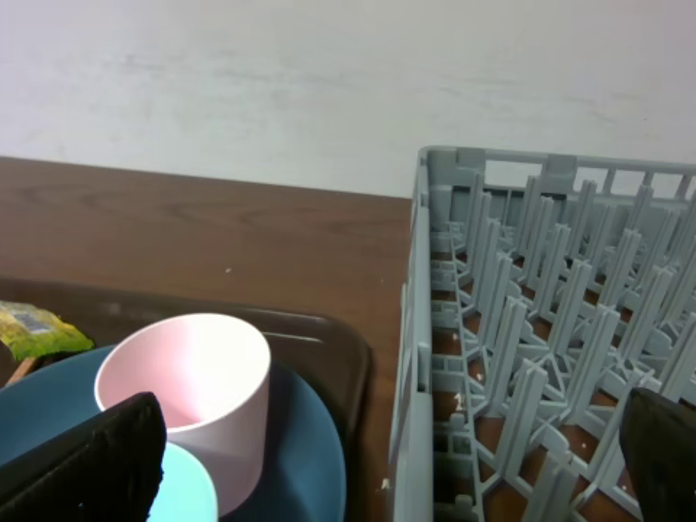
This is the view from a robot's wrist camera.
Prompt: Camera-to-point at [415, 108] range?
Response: 22 inches from the camera.

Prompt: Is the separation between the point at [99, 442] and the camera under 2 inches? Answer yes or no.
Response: no

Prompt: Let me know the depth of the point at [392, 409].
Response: 12 inches or so.

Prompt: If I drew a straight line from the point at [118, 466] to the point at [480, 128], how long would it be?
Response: 21 inches

